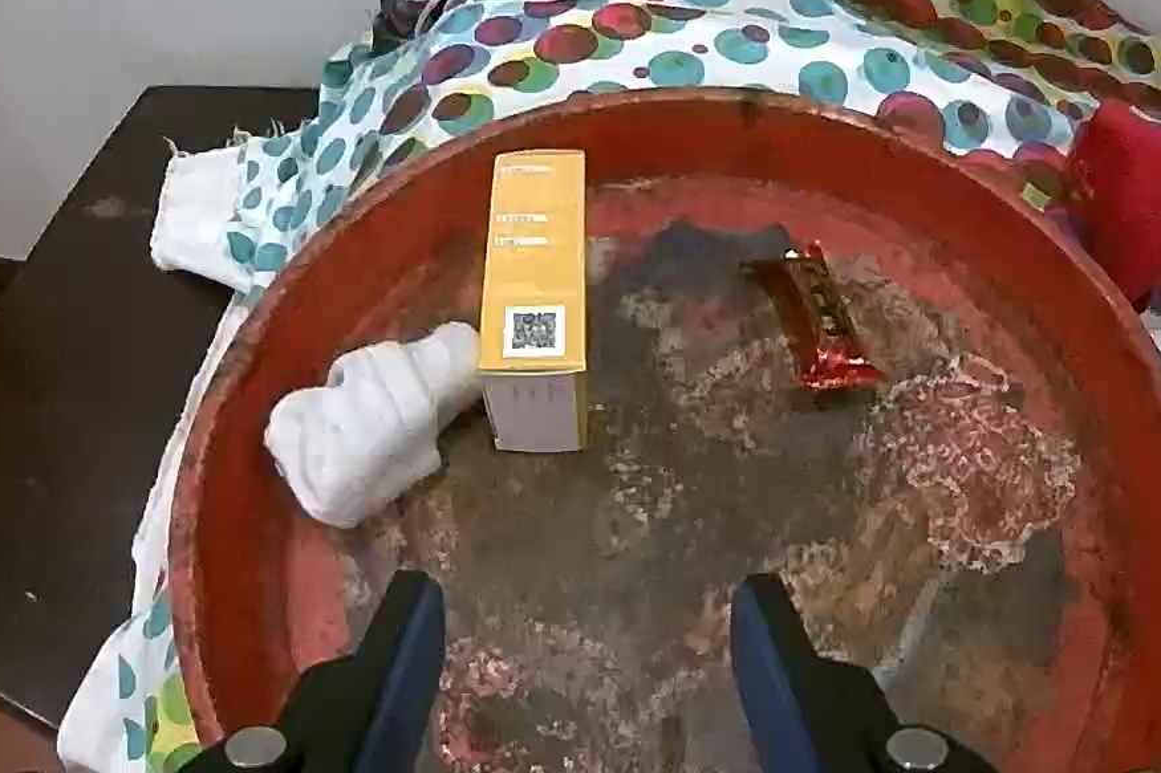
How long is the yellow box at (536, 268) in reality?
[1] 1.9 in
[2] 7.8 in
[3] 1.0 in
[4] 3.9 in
4
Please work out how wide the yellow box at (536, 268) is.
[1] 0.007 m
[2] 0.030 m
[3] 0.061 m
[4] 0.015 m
2
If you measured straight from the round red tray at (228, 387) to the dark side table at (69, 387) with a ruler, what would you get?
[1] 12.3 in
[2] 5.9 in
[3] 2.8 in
1
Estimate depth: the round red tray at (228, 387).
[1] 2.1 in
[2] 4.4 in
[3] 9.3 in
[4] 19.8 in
3
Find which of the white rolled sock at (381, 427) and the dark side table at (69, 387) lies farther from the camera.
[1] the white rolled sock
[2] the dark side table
2
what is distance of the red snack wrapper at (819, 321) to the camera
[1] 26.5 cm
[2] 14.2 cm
1
